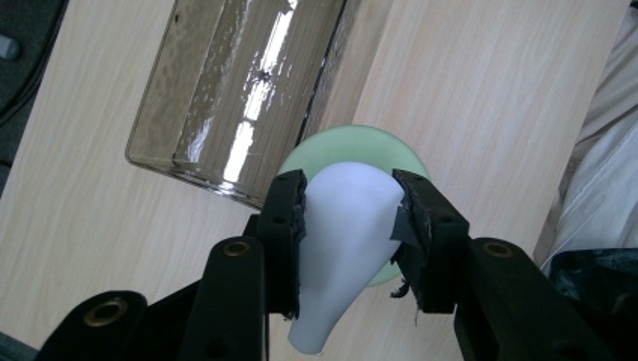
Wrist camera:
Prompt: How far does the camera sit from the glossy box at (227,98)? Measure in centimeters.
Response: 37.0 cm

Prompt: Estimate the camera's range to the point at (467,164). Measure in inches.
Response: 13.4 in

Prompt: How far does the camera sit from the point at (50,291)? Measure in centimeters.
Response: 39.5 cm

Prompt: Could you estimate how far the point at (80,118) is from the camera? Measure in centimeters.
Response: 39.4 cm

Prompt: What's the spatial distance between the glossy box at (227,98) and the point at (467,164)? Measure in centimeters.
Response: 27.2 cm

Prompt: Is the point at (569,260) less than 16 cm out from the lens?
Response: No

